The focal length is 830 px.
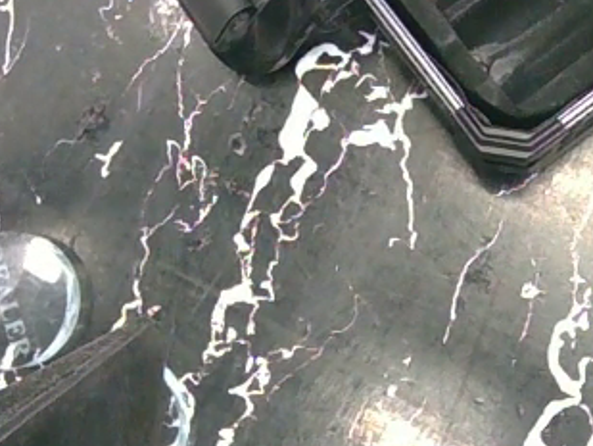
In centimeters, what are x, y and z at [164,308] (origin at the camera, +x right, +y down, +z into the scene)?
(-5.3, 3.5, 35.3)

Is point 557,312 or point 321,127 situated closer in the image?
point 557,312

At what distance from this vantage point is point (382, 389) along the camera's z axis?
325 mm

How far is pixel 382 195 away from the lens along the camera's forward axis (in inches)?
13.04

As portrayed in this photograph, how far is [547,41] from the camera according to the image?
12.08 inches

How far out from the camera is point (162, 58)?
1.188 ft

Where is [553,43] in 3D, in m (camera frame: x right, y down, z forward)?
(0.098, -0.068, 0.306)

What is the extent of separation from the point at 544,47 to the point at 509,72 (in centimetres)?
1.7

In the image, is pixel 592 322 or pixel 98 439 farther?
pixel 592 322

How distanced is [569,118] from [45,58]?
23.0 centimetres

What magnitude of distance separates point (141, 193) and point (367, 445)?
5.49 inches

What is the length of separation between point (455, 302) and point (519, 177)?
5.5cm

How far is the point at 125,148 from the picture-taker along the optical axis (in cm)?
36.3

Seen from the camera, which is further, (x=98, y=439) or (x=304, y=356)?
(x=304, y=356)

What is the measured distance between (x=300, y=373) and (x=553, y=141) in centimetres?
13.7

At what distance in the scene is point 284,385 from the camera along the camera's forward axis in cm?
33.6

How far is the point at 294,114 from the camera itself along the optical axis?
0.344m

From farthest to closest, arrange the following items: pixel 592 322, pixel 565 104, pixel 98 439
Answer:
pixel 592 322, pixel 565 104, pixel 98 439

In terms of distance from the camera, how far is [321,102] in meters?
0.341

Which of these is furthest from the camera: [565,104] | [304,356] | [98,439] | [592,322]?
[304,356]

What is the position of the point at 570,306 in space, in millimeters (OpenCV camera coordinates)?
(105, 32, 307)

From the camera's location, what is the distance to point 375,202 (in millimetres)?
332

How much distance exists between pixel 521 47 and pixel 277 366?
15.7cm
